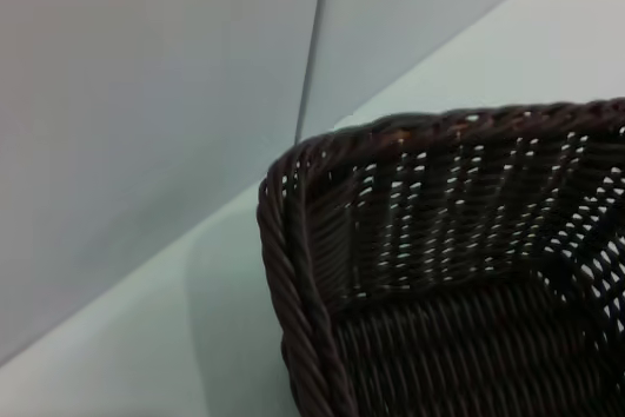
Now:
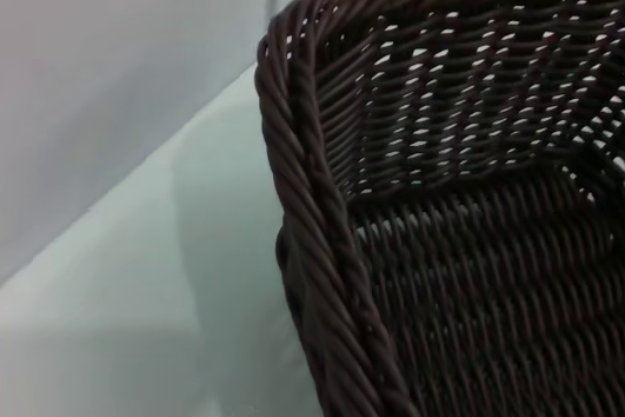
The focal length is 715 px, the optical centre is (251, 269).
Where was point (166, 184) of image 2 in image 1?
[181, 273]
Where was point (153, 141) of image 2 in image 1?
[174, 235]
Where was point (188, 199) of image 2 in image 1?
[200, 289]
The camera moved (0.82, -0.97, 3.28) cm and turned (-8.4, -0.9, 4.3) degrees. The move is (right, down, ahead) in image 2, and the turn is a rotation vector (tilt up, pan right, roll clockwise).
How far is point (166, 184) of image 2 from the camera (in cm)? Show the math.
Same point in image 1: (181, 273)
Lens distortion: small
Corrected for the turn = (181, 273) rotated by (8.4, 0.9, -4.3) degrees = (188, 173)
Disparity in x = 188 − 166 = 22 px
Pixels from centre = 188 − 251 = -63 px
Depth = (focal length × move right − pixels from centre × move ahead) / disparity = (715 × 0.82 − (-63) × 3.28) / 22 = (586.3 − (-206.64)) / 22 = 792.94 / 22 = 36.0 cm
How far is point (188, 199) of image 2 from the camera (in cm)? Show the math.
Same point in image 1: (200, 289)
Lens distortion: small
Corrected for the turn = (200, 289) rotated by (8.4, 0.9, -4.3) degrees = (209, 187)
Disparity in x = 209 − 188 = 21 px
Pixels from centre = 209 − 251 = -42 px
Depth = (focal length × move right − pixels from centre × move ahead) / disparity = (715 × 0.82 − (-42) × 3.28) / 21 = (586.3 − (-137.76)) / 21 = 724.06 / 21 = 34.5 cm
